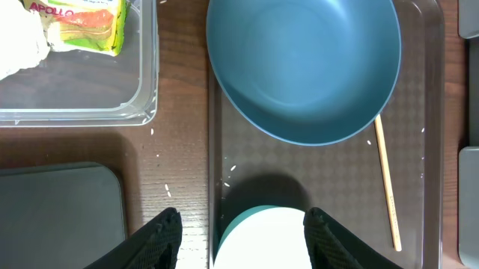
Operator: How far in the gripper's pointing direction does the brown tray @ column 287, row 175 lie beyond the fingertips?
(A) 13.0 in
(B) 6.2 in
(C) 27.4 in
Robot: B
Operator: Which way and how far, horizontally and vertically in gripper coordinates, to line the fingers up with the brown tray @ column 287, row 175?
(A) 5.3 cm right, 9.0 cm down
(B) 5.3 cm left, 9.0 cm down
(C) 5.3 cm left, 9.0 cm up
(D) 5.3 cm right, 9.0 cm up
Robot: A
